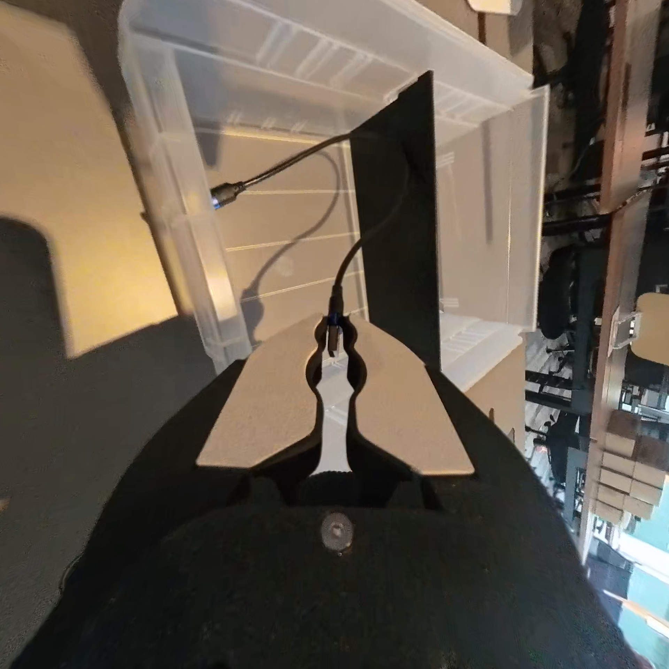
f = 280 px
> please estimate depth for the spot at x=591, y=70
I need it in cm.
approx. 111.1 centimetres
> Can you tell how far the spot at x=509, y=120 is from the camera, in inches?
approx. 9.7 inches
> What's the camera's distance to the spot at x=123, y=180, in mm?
approx. 149 millimetres
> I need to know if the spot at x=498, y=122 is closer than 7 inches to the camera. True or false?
false
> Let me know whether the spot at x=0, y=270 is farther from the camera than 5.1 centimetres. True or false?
true
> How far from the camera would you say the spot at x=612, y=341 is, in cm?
approx. 137.4 centimetres
